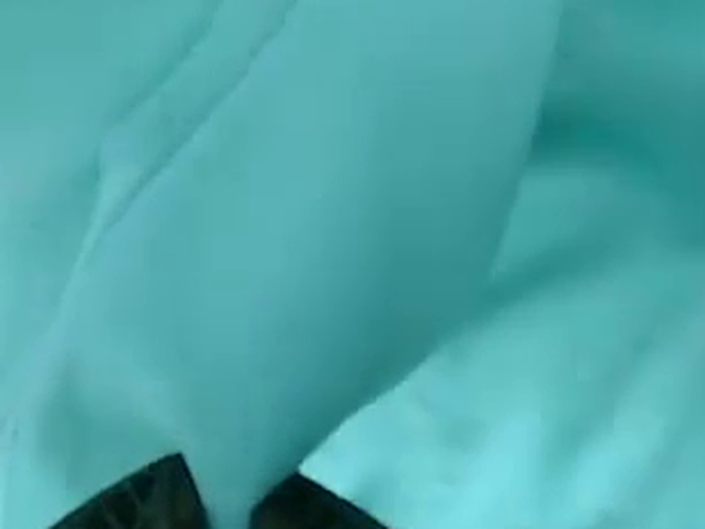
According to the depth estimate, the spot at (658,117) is 0.187 m from the camera.
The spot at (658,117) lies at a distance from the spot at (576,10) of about 0.025 m.
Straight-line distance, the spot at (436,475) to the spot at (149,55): 0.096 m.
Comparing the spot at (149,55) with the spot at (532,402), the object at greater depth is the spot at (532,402).
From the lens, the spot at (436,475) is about 0.201 m away.
